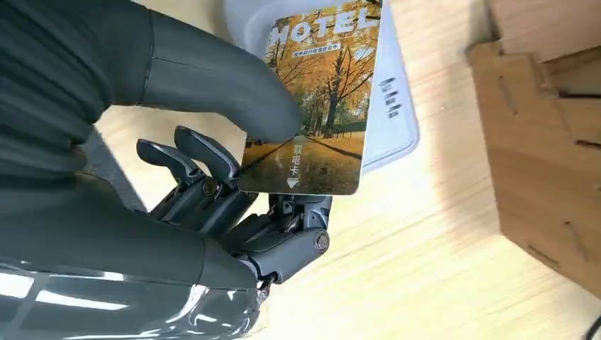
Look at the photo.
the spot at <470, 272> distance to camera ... 276 millimetres
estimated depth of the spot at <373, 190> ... 230 millimetres
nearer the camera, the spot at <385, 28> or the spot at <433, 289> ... the spot at <385, 28>
